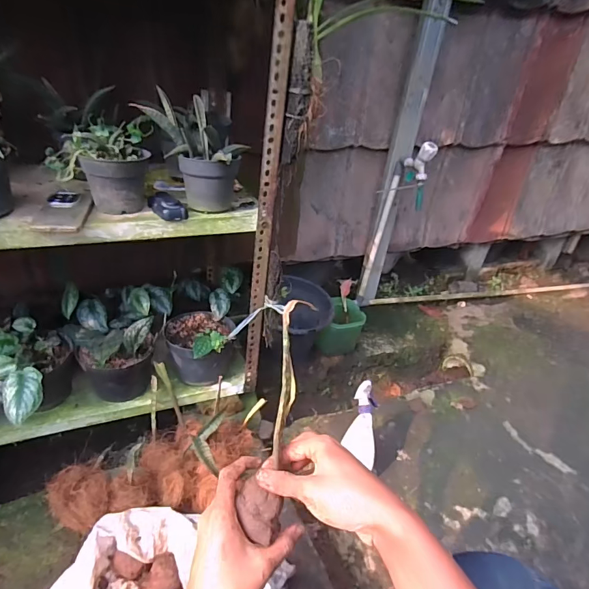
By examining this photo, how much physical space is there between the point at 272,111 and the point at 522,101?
120.9cm

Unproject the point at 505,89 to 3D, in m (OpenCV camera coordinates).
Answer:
(0.701, -0.684, 1.468)

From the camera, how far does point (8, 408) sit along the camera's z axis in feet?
2.088

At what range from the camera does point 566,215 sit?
1930 millimetres

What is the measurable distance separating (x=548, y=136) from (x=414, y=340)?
92.1 cm

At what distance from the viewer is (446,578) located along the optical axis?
306 millimetres

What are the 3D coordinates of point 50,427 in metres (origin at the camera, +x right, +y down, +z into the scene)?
(-0.545, 0.296, 0.816)

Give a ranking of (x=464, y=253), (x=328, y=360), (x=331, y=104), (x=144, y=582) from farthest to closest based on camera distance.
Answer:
(x=464, y=253) > (x=328, y=360) > (x=331, y=104) > (x=144, y=582)

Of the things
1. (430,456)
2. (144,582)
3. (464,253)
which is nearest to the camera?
(144,582)

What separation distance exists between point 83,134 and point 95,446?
873 millimetres

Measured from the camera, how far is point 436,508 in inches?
38.11

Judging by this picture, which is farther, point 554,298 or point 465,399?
point 554,298

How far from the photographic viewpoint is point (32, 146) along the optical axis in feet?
2.804

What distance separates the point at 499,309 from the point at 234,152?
149.6 cm

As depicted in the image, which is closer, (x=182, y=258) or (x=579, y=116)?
(x=182, y=258)

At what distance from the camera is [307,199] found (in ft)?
4.486

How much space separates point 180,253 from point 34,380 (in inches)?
23.64

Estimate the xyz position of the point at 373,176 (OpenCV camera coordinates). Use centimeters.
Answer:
(26.3, -39.8, 142.0)

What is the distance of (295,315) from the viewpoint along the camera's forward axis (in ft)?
4.957

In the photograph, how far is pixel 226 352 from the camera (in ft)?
3.578

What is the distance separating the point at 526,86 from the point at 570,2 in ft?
0.764

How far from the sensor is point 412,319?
172.0cm

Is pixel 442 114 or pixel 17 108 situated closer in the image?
pixel 17 108
